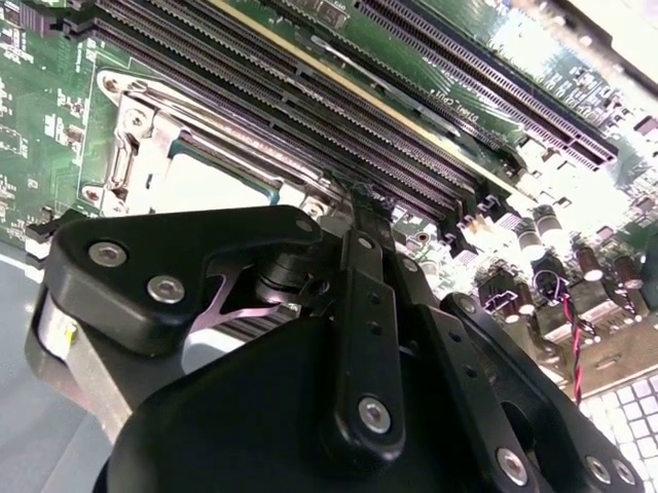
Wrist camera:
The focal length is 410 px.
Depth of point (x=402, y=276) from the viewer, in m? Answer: 0.116m
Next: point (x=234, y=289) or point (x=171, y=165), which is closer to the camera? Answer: Point (x=234, y=289)
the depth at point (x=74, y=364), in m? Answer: 0.072m
